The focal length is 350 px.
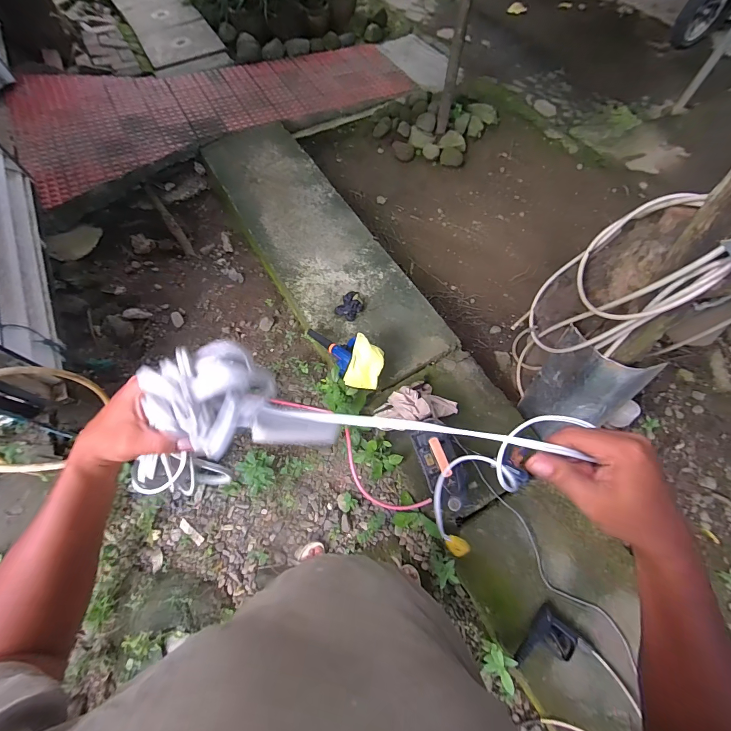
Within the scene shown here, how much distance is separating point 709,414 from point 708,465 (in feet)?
0.808

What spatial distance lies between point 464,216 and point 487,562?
79.11 inches

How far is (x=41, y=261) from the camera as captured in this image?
1.651 metres

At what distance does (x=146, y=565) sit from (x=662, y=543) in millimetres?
1666

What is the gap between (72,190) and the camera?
204.7 cm

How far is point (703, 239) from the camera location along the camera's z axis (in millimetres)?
880

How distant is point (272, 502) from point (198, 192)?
6.981 feet

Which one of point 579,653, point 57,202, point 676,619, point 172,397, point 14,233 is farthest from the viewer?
point 57,202

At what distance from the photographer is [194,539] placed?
54.95 inches

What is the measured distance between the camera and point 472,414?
1.588 meters

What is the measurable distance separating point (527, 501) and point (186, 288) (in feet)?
6.640

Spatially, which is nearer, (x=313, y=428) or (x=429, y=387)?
(x=313, y=428)

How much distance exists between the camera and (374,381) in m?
1.471

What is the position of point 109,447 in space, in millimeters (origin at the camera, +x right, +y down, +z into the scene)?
(-251, 81, 343)

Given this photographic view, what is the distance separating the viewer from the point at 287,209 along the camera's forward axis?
82.86 inches

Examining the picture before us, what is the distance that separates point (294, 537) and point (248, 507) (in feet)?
0.760

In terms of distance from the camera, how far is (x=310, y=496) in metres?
1.487

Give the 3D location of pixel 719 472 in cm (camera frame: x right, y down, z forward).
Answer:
(150.0, 45.2, 148.5)

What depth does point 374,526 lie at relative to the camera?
143.4cm

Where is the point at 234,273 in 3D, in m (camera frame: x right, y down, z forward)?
(-0.751, -0.527, 2.012)

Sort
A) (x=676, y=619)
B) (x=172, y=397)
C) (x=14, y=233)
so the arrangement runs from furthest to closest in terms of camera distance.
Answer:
(x=14, y=233) > (x=676, y=619) > (x=172, y=397)

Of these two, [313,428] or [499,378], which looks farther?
[499,378]

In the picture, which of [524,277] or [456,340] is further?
[524,277]
